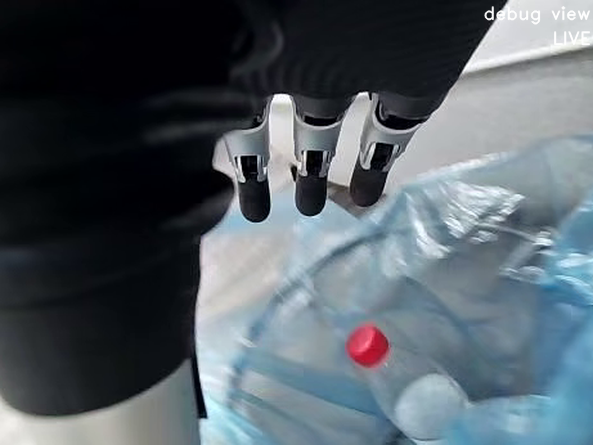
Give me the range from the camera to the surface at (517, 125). 12.3 inches
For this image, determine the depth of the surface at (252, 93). 2.7 inches
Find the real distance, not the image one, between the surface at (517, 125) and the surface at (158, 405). 13.3 inches
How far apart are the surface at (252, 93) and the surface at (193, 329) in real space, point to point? 1.7 inches
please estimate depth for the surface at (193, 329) 2.6 inches
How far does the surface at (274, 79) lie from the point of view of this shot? 2.9 inches
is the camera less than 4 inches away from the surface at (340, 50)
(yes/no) Yes
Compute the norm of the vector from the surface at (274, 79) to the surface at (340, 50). 0.5 inches
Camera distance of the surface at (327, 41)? 2.6 inches
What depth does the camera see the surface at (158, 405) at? 2.3 inches
